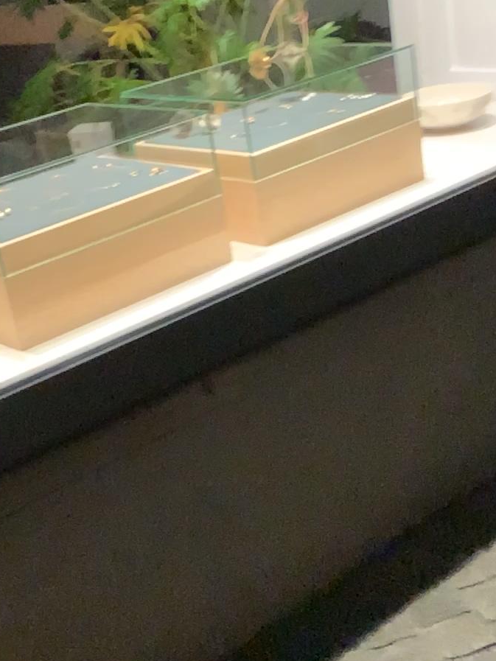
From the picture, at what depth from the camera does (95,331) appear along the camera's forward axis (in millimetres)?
2007

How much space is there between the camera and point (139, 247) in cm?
208

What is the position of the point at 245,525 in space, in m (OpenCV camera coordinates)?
(-0.01, 0.35, 2.11)

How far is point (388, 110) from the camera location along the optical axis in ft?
8.03

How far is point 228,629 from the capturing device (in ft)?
7.01

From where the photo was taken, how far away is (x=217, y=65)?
3.16 meters

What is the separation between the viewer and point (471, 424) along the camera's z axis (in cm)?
252

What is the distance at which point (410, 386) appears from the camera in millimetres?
2357

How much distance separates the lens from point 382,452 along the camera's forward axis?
233 centimetres

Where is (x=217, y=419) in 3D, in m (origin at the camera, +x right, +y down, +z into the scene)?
(-0.05, 0.15, 2.02)

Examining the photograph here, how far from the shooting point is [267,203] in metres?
2.27

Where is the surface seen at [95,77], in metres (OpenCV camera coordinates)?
(-0.42, -0.70, 3.27)
